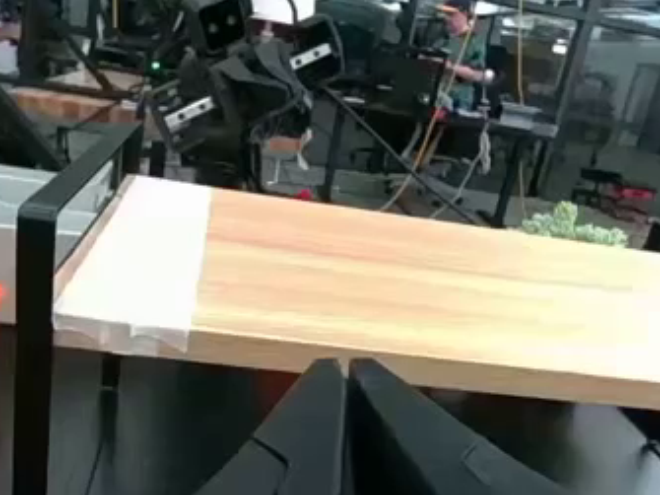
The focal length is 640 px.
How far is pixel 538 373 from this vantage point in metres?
0.218

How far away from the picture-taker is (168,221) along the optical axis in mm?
296

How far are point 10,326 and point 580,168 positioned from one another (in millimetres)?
4885

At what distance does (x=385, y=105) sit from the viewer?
4.019 m

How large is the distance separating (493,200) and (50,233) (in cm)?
457.8

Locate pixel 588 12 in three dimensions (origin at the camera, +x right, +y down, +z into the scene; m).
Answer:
(1.750, -1.588, 4.558)

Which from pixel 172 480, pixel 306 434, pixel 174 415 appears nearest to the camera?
pixel 306 434

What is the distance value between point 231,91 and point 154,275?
0.343m

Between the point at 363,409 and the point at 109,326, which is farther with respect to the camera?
the point at 109,326

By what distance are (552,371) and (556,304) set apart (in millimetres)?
72

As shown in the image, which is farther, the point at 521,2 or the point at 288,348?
the point at 521,2

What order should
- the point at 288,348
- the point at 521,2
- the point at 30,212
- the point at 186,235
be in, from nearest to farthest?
the point at 30,212 → the point at 288,348 → the point at 186,235 → the point at 521,2

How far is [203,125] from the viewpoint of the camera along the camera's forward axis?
555mm

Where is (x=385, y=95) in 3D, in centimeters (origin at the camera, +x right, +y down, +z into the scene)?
(33.2, -92.1, 402.8)

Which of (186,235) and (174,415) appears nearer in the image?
(186,235)

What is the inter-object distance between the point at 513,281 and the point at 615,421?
278 mm

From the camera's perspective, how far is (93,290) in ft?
0.679

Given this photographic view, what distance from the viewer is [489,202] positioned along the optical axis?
4.564 meters

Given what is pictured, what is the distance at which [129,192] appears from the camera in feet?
1.090

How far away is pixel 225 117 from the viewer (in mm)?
550

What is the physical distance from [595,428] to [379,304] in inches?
12.93

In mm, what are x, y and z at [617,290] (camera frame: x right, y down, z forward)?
(141, 22, 323)

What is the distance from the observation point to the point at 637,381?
224mm
